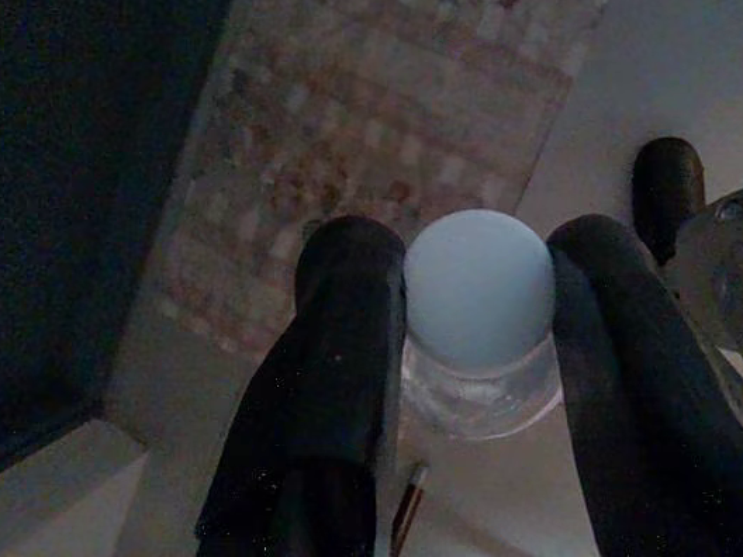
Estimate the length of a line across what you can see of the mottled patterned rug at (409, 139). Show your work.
Physical span ~ 40.1 cm
Opposite edges: (223, 69), (525, 184)
Span in the image = sqrt((525 - 223)**2 + (184 - 69)**2) = 323 px
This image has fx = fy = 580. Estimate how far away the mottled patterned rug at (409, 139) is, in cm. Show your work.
Distance from the camera = focal length * physical span / span in the image = 580 * 40.1 / 323 = 72.0 cm
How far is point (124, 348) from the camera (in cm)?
82.7
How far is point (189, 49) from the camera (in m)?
0.720
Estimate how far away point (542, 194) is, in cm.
64.7
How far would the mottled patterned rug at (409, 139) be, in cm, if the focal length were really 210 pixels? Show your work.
Distance from the camera = focal length * physical span / span in the image = 210 * 40.1 / 323 = 26.1 cm
